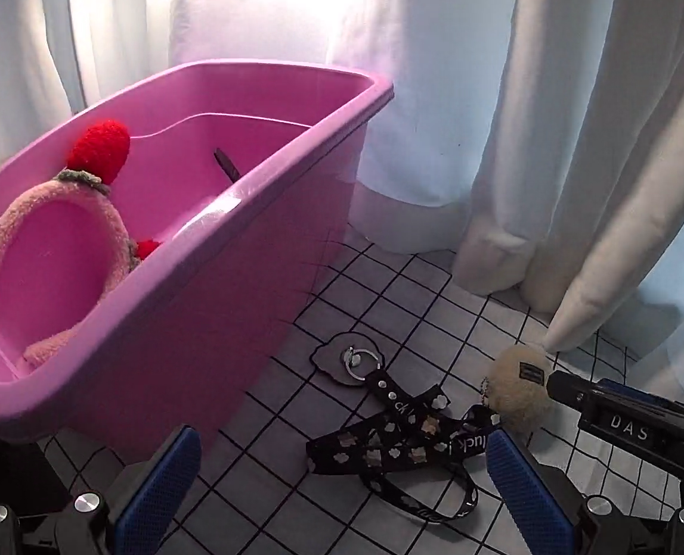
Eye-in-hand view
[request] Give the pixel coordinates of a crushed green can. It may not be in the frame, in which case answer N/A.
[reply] N/A
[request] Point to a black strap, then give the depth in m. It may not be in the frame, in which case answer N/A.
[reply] 392,446, 0.237 m
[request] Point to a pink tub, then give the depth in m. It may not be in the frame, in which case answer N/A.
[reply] 201,309, 0.162 m
